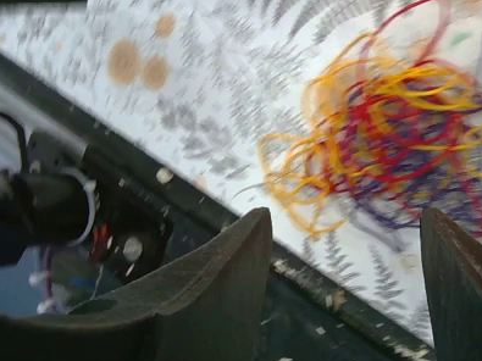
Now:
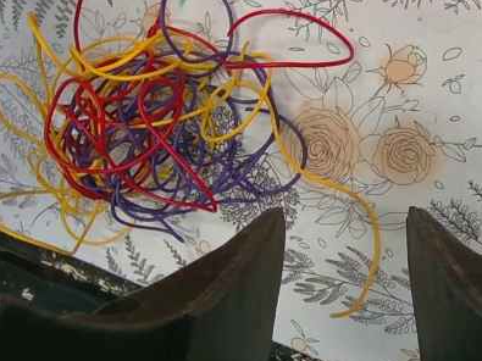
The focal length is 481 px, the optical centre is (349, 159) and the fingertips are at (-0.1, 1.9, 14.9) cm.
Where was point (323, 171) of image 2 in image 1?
out of view
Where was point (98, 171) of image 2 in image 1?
[358, 173]
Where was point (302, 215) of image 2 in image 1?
out of view
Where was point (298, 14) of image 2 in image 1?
out of view
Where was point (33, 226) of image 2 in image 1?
[235, 197]
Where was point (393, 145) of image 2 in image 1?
out of view
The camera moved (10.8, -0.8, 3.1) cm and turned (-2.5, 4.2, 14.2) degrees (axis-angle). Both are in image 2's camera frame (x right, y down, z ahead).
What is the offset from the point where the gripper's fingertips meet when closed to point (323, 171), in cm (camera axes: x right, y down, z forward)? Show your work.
In image 1: out of view, so can't triangulate
Depth by eye ≈ 23.1 cm
Right of the camera = (x - centre x) * depth / focal length = (323 - 349) * 23.1 / 481 = -1.2 cm
Down from the camera = (y - centre y) * depth / focal length = (171 - 159) * 23.1 / 481 = 0.6 cm
From the fingertips = (right, down, depth) - fingertips = (-1.2, 0.6, 23.1) - (-0.1, 1.9, 14.9) = (-1.1, -1.3, 8.2) cm
Between the fingers? no
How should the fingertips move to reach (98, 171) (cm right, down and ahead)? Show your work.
In image 1: (358, 173)
Lens distortion: small
With the camera's turn undone = (358, 173) rotated by (2.5, -4.2, -14.2) degrees = (324, 154)
Shift in x = 324 - 98 = 226 px
Pixels from centre = 324 - 349 = -25 px
Depth = (focal length * move right - pixels from centre * move ahead) / shift = (481 * 10.8 - (-25) * 3.1) / 226 = (5194.8 - (-77.5)) / 226 = 5272.3 / 226 = 23.3 cm
Right of the camera = (x - centre x) * depth / focal length = (98 - 349) * 23.3 / 481 = -12.2 cm
Down from the camera = (y - centre y) * depth / focal length = (171 - 159) * 23.3 / 481 = 0.6 cm
From the fingertips = (right, down, depth) - fingertips = (-12.2, 0.6, 23.3) - (-0.1, 1.9, 14.9) = (-12.1, -1.3, 8.4) cm
Between the fingers? no
